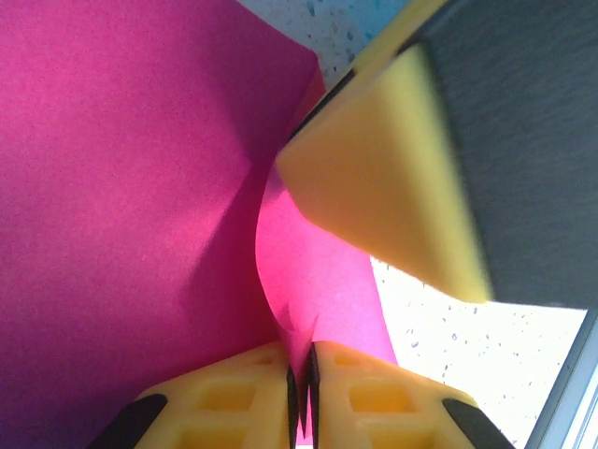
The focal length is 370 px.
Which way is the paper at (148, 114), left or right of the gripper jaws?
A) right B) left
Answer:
B
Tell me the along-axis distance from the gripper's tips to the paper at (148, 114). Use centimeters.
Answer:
0.6 cm.
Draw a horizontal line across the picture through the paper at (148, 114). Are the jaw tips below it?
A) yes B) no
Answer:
A
